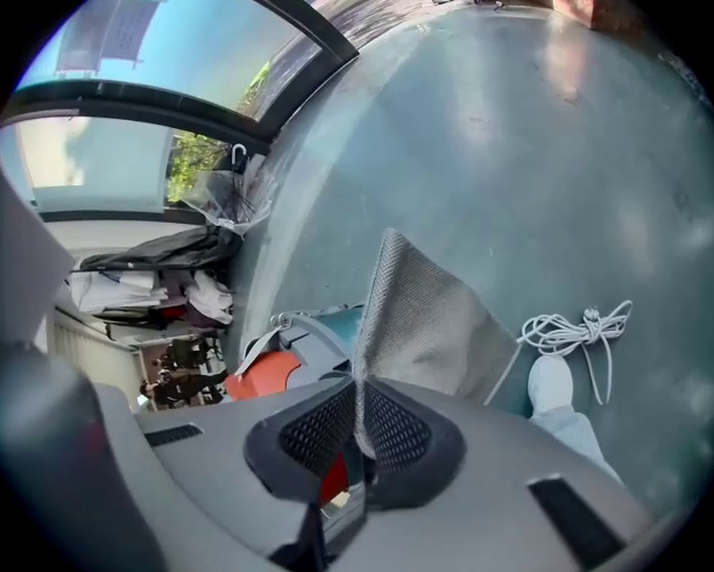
> I'd like the distance from the camera to the point at (288, 382). (in centimeters) Round it. Just the number.
18
> The point at (504, 169): more than 70 centimeters from the lens or not? (yes/no)
no
> So how far away from us is the point at (302, 317) in this picture, in centimeters? Round it. Just the number.
27
> Using depth, how far is the point at (366, 220) from the point at (302, 317), in centimeters? Round it. Just the number.
39
> How far away does the point at (366, 220) sit from the point where this was shot, in centimeters? Round it. Just the number.
53
